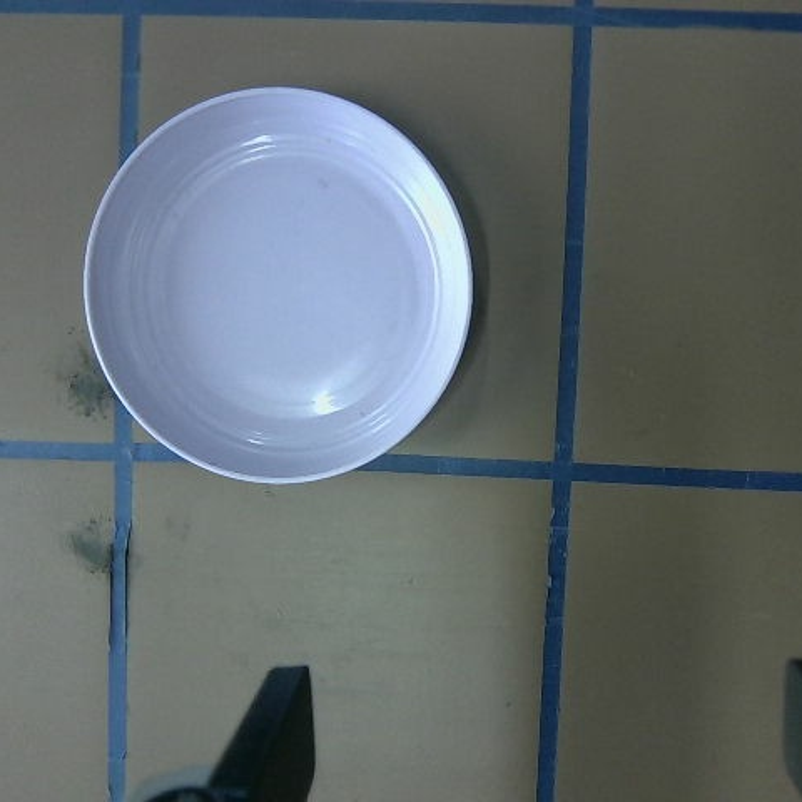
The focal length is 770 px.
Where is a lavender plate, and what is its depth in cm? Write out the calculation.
Location: (279, 284)
Edges: (278, 87), (278, 483)
Apparent size = 483 − 87 = 396 px
True size ≈ 20.1 cm
Depth = focal length × true size ÷ apparent size = 770 × 20.1 ÷ 396 = 39.1 cm
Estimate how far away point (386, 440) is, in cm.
39.7
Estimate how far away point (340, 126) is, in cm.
39.8
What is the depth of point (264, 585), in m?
0.43
